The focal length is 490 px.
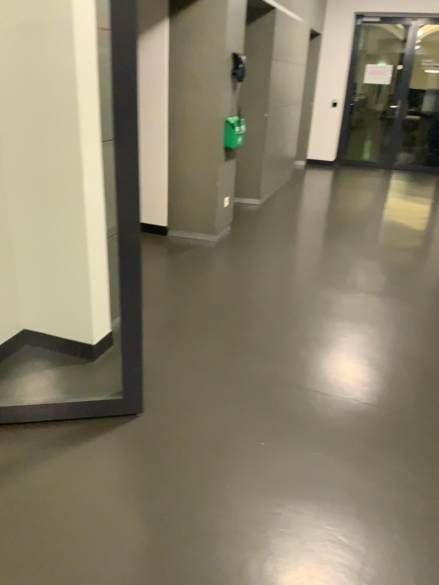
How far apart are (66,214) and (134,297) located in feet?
2.12

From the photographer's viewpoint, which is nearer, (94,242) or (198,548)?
(198,548)

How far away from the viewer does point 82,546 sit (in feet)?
5.21

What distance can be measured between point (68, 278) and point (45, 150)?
0.63 meters

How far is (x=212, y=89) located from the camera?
402 centimetres

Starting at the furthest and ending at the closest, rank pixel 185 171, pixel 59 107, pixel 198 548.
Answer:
pixel 185 171, pixel 59 107, pixel 198 548

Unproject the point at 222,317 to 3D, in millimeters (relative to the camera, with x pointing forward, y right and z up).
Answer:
(3131, 20, -204)

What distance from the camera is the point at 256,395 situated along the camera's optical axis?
2393 millimetres

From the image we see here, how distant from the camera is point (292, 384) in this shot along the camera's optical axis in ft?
8.18

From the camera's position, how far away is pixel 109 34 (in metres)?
1.60

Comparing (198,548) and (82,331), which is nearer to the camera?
(198,548)

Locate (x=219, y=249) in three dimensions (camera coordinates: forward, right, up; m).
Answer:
(4.37, 0.01, 0.33)

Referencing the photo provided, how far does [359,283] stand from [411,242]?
1.29 metres

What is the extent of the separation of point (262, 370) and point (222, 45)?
2743 mm

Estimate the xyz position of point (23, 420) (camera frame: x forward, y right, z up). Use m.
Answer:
(2.09, -0.84, -0.58)

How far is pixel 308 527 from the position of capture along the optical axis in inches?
66.5

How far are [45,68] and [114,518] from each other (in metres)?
1.82

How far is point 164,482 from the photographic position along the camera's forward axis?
6.08 feet

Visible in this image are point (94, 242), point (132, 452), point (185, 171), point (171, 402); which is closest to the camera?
point (132, 452)

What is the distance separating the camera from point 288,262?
4109 mm

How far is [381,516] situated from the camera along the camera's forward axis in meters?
1.75

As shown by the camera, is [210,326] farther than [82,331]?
Yes

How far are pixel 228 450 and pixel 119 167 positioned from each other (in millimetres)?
1229
